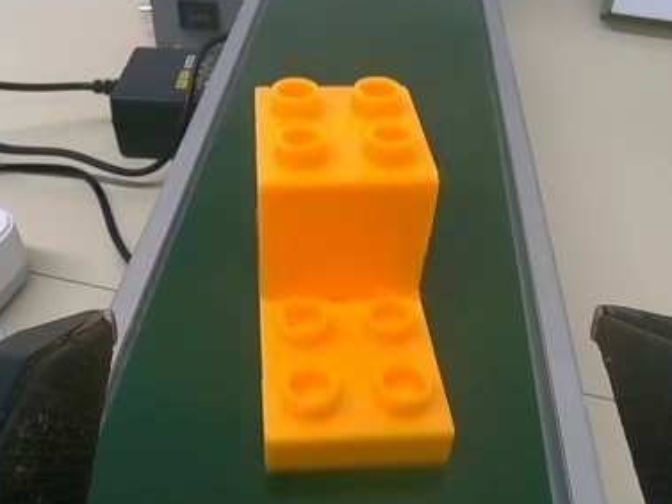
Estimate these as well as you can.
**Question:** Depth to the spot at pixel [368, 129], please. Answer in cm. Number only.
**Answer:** 12.5

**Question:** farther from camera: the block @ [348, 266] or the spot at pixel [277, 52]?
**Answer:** spot at pixel [277, 52]

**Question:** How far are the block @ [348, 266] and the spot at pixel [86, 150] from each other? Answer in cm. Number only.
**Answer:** 24.1

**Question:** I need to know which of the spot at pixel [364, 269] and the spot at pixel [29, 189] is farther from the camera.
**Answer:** spot at pixel [29, 189]

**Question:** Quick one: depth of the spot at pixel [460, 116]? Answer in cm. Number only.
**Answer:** 22.2

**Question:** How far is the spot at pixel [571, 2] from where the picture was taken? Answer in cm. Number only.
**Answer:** 49.2

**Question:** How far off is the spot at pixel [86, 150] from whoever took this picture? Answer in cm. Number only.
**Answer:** 33.0

